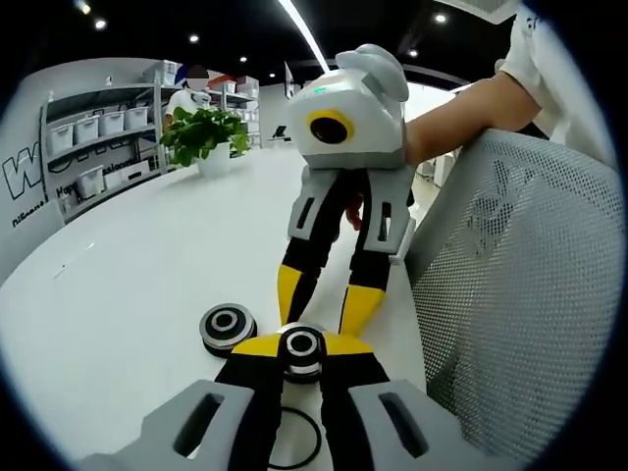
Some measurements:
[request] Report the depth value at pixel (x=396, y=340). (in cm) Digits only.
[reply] 14
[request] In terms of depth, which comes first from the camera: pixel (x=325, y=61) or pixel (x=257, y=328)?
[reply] pixel (x=257, y=328)
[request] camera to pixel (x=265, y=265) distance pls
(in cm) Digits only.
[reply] 23
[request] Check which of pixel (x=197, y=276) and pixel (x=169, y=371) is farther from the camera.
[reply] pixel (x=197, y=276)
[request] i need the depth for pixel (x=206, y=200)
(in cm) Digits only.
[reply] 45
